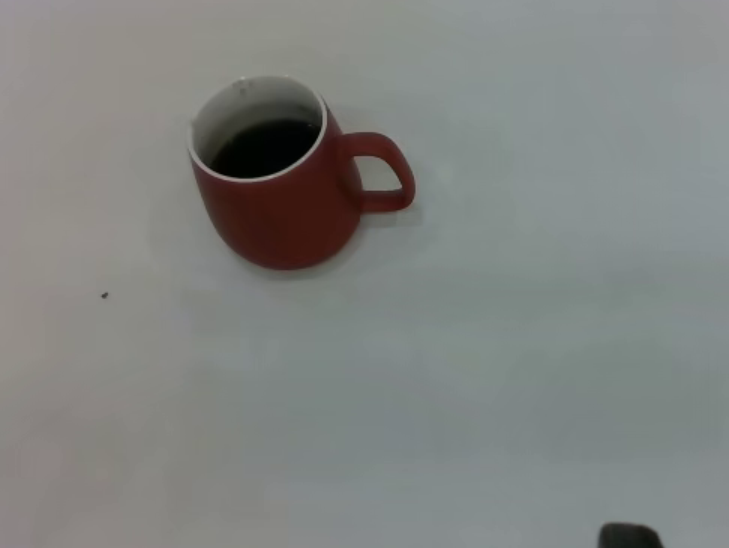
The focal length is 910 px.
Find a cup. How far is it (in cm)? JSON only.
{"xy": [278, 194], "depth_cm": 50.8}
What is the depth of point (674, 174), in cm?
60.1
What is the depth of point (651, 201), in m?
0.59
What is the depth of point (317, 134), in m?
0.56
